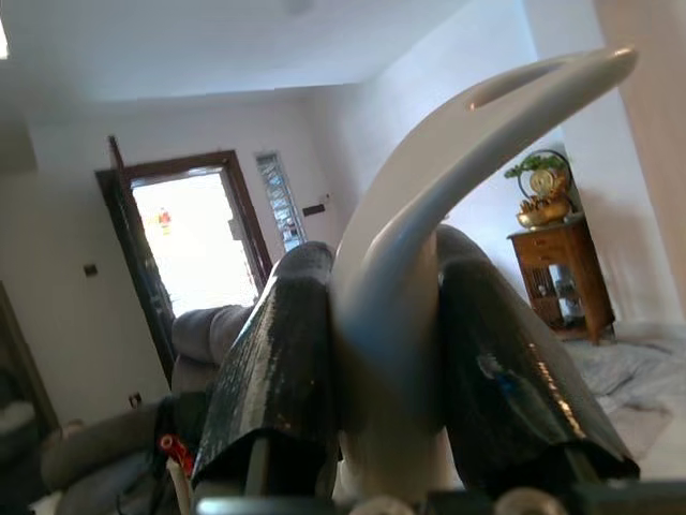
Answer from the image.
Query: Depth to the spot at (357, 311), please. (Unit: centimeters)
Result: 6.5 cm
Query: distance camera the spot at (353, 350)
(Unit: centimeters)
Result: 6.7 cm
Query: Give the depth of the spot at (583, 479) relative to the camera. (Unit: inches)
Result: 2.6 in
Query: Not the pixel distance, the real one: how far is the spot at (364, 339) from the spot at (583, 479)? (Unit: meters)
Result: 0.039 m
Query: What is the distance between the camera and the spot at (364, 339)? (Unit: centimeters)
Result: 6.6 cm
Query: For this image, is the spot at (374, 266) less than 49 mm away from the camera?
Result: No
